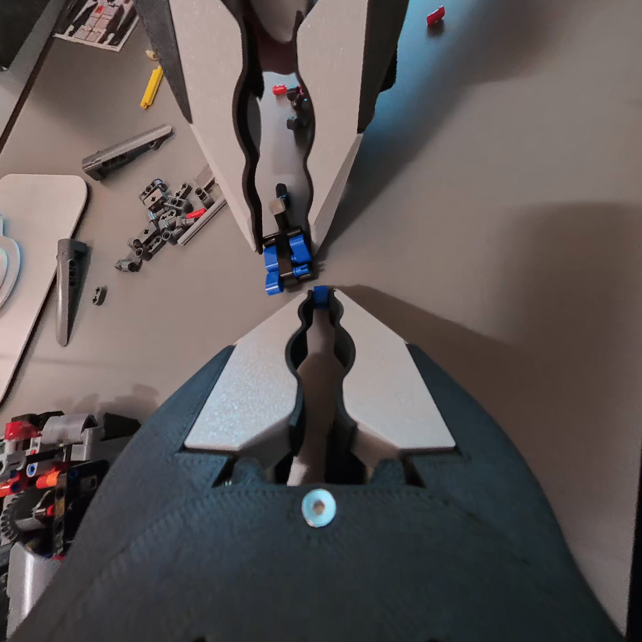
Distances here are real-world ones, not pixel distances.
* **the point at <341, 415> distance from the point at <290, 152>:** 184 millimeters
* **spatial distance the point at <359, 135> to the point at <92, 443>:** 203 millimeters
* **depth to the point at <201, 120>:** 114 millimeters
* **est. distance the point at <283, 239> to the point at <370, 370>:** 101 millimeters
* **estimated depth of the point at <370, 370>:** 84 millimeters
* **the point at <283, 239> observed depth:** 154 millimeters
* **range to the point at <359, 135>:** 114 millimeters
